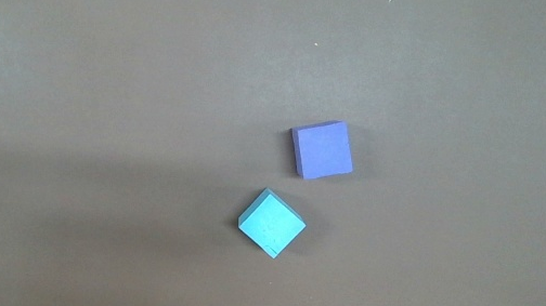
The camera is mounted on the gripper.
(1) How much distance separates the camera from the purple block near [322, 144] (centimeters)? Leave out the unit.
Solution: 49.9
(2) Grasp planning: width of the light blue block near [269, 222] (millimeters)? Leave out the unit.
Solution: 66
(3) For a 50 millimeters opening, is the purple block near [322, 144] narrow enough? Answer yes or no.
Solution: No
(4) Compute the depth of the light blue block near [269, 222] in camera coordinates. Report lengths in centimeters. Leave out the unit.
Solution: 52.4
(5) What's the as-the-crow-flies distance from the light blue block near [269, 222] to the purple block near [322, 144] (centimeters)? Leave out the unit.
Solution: 11.4
